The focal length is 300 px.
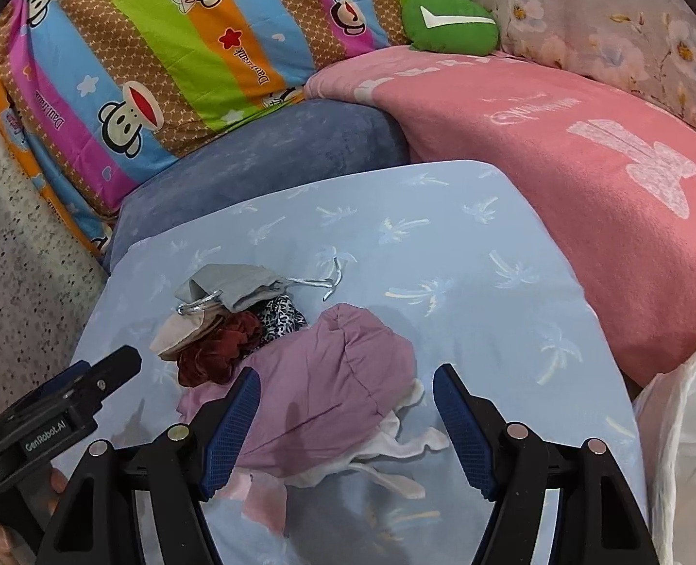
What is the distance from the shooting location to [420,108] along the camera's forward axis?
48.4 cm

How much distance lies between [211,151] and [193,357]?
0.72 metres

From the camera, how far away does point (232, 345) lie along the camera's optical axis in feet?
0.66

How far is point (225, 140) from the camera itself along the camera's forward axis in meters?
0.76

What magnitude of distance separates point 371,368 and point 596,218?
0.33 meters

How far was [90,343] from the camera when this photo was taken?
1.080 ft

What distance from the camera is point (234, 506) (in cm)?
15.9

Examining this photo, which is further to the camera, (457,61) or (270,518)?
(457,61)

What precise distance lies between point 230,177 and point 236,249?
286mm

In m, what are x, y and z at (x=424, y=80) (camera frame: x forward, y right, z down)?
(0.541, 0.168, -0.450)

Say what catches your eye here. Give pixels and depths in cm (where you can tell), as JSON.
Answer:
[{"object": "dark red scrunchie", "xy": [219, 355], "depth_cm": 19.6}, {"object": "grey drawstring pouch", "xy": [233, 282], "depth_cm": 22.2}, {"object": "pink blanket", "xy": [564, 166], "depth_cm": 27.8}, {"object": "green plush", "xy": [449, 20]}, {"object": "purple cloth", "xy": [326, 384], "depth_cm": 14.8}, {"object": "white plastic bag", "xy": [690, 438]}]

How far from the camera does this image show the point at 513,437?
0.07m

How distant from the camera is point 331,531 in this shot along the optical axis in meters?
0.14

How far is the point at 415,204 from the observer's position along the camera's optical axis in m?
0.33

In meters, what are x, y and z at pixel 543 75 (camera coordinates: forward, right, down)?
(0.523, 0.512, -0.556)

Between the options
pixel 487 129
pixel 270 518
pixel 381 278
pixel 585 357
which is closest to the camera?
pixel 270 518

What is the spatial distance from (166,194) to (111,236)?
37.3cm

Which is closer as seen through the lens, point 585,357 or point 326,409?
point 326,409
